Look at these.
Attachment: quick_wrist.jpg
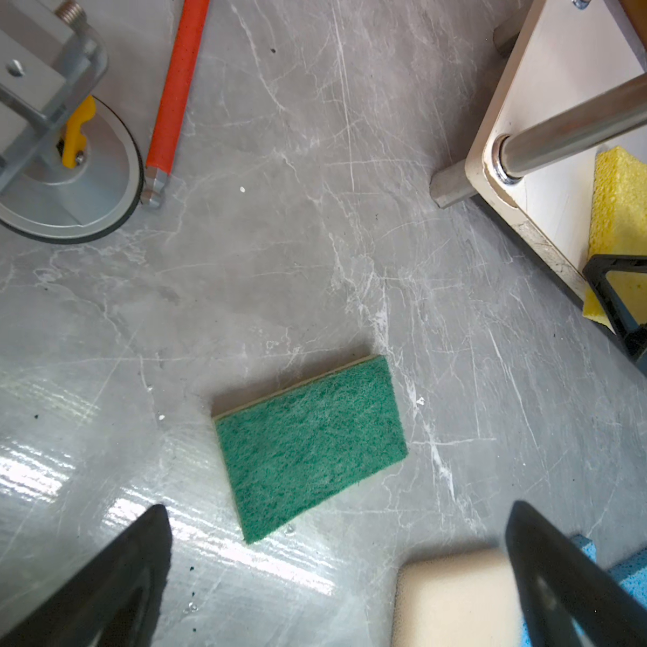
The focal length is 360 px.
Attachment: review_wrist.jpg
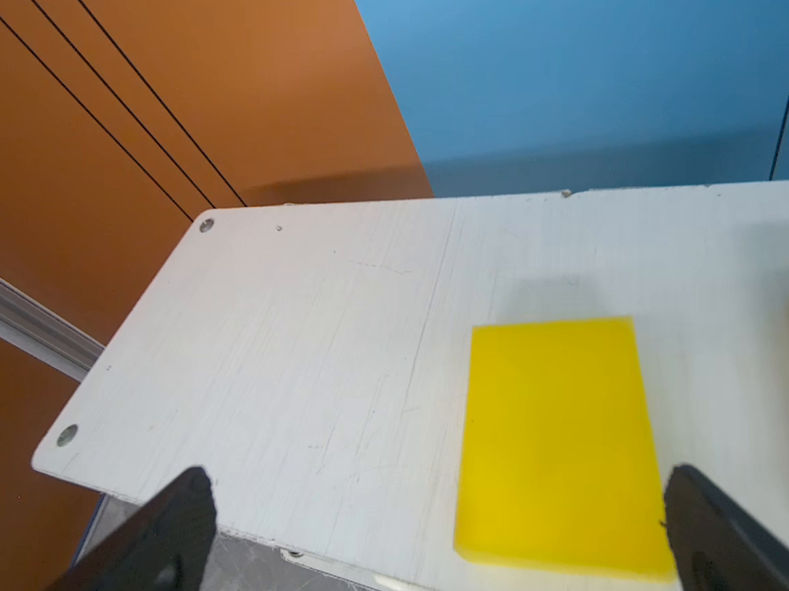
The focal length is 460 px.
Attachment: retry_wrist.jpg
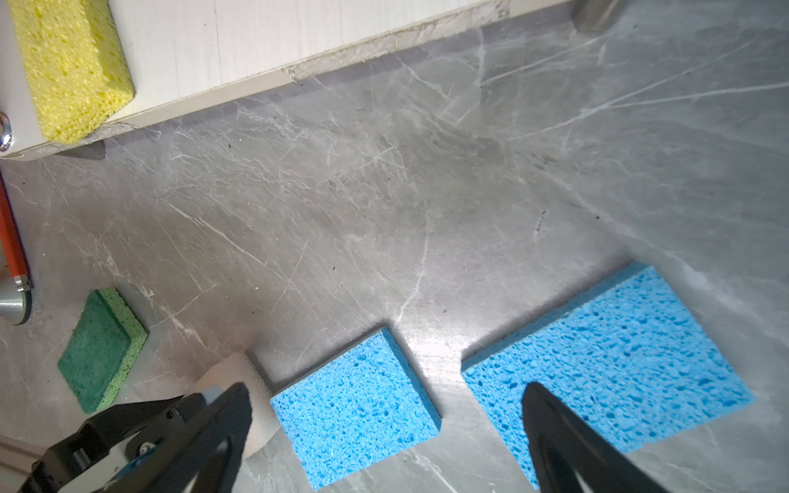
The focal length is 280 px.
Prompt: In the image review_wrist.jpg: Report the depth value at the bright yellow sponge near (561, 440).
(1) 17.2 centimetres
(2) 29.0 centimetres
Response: (1)

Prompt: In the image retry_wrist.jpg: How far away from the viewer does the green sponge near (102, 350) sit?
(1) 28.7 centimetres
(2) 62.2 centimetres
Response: (1)

